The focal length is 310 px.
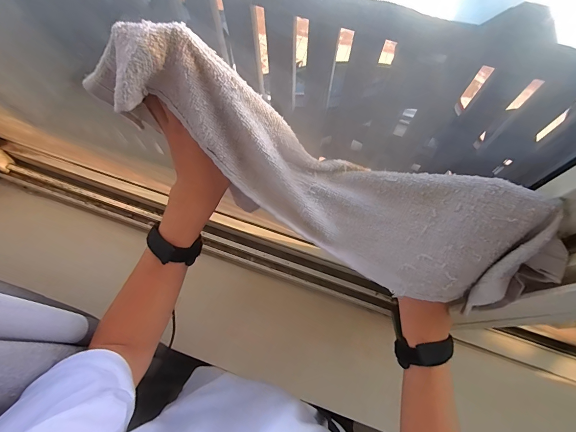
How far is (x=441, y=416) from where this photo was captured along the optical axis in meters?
0.360

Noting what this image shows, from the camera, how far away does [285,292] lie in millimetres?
740

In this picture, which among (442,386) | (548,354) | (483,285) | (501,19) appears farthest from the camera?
(548,354)

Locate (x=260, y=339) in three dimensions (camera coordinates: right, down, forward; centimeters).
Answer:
(-6.5, 28.9, 72.6)

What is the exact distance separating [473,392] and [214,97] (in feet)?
2.718

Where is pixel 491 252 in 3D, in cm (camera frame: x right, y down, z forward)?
(19.3, 3.4, 28.6)

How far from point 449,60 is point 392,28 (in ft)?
0.208

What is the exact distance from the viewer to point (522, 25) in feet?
0.825

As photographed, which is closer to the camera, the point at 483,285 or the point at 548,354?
the point at 483,285

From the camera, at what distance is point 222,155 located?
0.315 metres

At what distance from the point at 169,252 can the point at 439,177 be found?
0.986ft

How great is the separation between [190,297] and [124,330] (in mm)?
324

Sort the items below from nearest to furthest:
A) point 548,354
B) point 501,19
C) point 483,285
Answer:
1. point 501,19
2. point 483,285
3. point 548,354

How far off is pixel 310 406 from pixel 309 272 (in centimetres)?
26.7

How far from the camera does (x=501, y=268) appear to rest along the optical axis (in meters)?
0.290

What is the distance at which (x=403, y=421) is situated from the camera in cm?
38.7

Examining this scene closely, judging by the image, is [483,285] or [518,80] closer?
[518,80]

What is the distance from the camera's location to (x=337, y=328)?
702 mm

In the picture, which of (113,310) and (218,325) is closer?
(113,310)

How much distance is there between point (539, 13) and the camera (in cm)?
24.2

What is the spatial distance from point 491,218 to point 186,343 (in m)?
0.651

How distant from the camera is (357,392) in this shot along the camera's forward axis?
63.7 cm

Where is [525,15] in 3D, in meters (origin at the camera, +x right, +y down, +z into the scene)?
(0.196, -0.164, 0.246)
